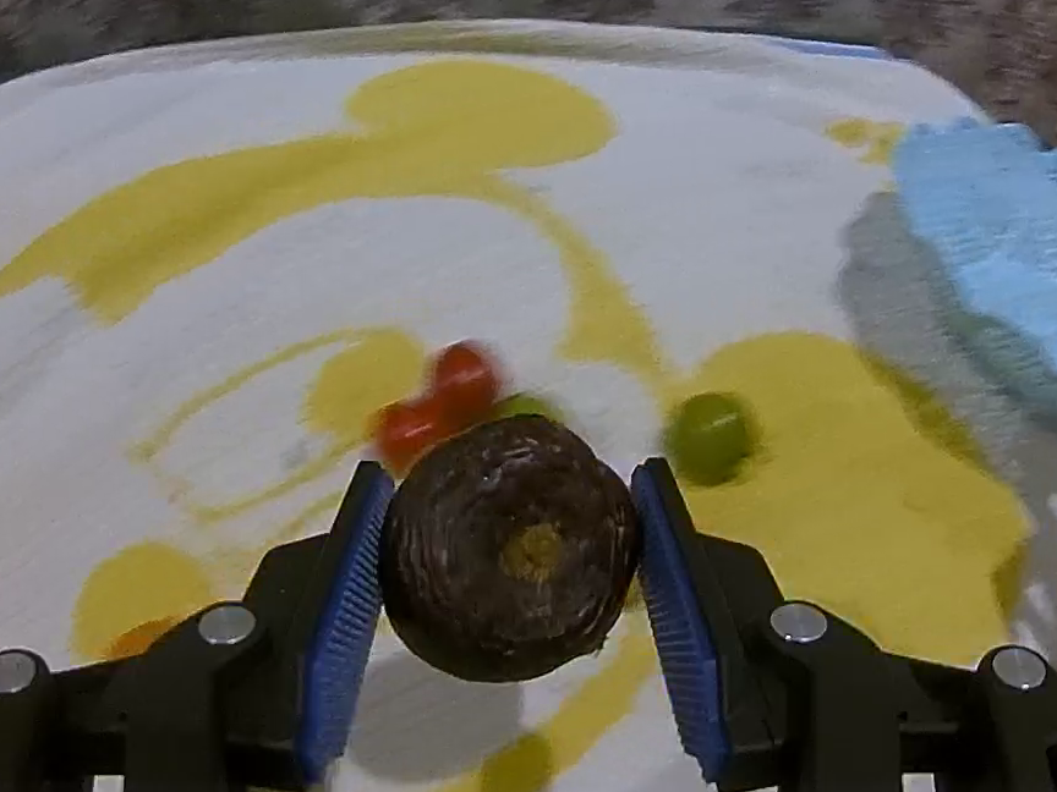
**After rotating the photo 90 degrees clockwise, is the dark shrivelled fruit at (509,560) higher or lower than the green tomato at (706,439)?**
higher

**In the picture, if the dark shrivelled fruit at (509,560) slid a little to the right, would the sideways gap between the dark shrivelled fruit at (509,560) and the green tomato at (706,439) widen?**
no

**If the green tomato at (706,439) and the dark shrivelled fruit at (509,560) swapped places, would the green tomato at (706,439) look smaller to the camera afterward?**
no

